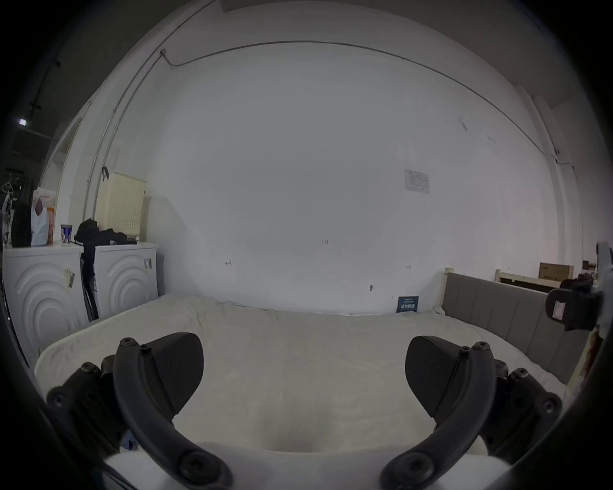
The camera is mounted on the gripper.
- Which object lies further away from the lens, the surface at (196, 328) or the surface at (430, 253)?
- The surface at (430, 253).
- Quick one: depth of the surface at (458, 326)?
- 74.7 cm.
- Would the surface at (296, 102) be more than 200 cm from the camera in this shot? Return a boolean.
- False
- Can you tell how far the surface at (453, 166) is from the camera?
- 112.8 cm.
